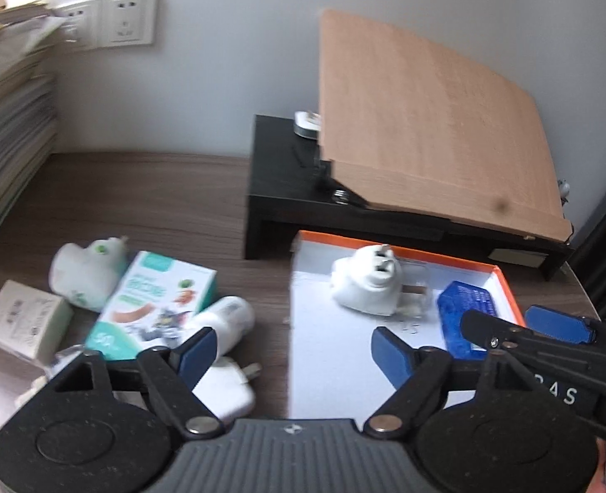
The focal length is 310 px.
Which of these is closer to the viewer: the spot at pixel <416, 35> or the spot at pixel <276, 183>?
spot at pixel <276, 183>

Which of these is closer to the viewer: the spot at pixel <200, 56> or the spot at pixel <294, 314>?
spot at pixel <294, 314>

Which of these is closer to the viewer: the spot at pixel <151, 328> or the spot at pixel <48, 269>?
spot at pixel <151, 328>

